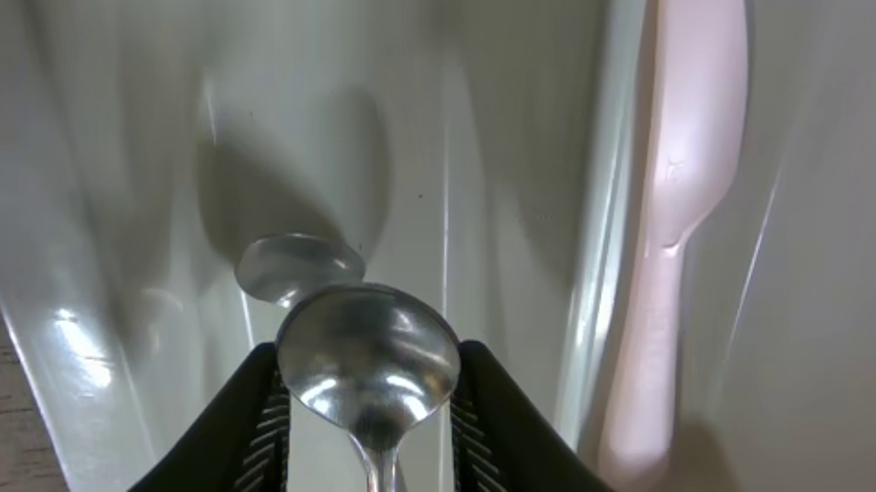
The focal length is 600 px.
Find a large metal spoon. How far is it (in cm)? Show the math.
Position in the image: (367, 356)
Opposite edges: (324, 417), (445, 323)
Size in pixels = sqrt((445 - 324)**2 + (417 - 323)**2) = 153 px
Physical size ~ 2.2 cm
Depth = focal length * physical size / size in pixels = 600 * 2.2 / 153 = 8.6 cm
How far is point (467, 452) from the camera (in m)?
0.08
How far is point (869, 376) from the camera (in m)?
0.13
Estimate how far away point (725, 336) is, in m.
0.16
